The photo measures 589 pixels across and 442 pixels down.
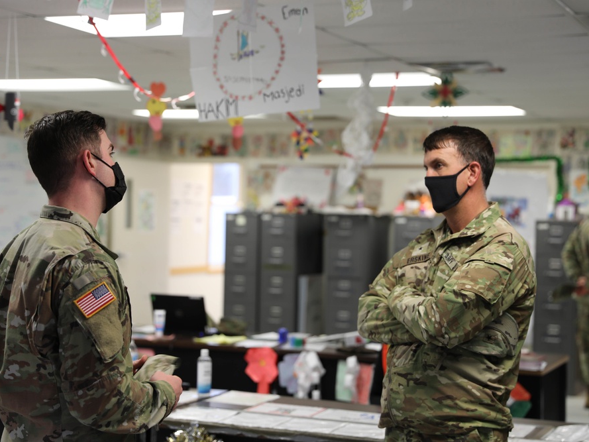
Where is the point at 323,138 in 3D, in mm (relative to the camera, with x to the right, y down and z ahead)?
(350, -993, 9544)

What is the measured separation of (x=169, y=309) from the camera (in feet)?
18.8

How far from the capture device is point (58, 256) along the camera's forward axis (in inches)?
74.5

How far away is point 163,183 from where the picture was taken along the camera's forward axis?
10206mm

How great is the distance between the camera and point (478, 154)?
8.60 ft

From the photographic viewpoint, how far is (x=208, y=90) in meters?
3.53

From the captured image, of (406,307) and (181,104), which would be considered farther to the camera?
(181,104)

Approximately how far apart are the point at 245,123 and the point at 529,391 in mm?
5676

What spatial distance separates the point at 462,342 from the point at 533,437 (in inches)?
39.3

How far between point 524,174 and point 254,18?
622 cm

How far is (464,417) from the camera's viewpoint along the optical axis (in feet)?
7.94

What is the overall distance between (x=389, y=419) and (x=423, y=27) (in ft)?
8.00

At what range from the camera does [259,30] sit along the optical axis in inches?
137

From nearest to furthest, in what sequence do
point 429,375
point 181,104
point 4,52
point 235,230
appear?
1. point 429,375
2. point 4,52
3. point 181,104
4. point 235,230

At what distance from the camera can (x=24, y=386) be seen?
1.92m

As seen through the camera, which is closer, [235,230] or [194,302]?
[194,302]

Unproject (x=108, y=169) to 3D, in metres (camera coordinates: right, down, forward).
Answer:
(-0.48, -0.13, 2.04)

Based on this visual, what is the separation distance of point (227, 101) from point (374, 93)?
3.34 m

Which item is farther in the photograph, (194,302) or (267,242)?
(267,242)

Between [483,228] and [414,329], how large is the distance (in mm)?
391

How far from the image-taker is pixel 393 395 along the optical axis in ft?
8.32

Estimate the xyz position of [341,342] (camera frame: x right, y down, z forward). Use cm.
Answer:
(32, 82, 536)

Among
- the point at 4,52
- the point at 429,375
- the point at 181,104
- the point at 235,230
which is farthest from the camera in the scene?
the point at 235,230
